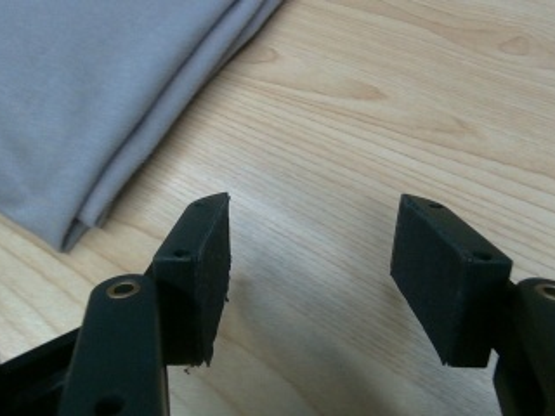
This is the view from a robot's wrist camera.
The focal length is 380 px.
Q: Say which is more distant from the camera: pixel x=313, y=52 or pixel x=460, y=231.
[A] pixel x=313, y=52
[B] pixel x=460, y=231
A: [A]
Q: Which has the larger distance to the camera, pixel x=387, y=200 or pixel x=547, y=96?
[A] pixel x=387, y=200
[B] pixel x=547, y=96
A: [B]
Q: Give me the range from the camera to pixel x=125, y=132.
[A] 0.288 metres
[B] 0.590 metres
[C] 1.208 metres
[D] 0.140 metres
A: [D]
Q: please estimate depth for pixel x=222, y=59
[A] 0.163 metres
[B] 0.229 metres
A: [A]
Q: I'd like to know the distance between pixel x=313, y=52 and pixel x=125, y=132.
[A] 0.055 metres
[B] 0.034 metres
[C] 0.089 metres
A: [C]
